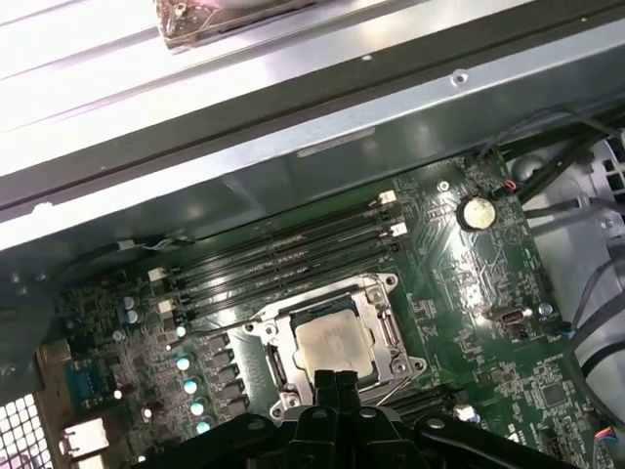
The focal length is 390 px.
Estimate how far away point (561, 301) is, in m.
0.255
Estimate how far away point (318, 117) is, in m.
0.102
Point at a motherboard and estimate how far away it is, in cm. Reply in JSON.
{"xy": [406, 280], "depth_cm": 24.6}
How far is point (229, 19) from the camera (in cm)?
27.4
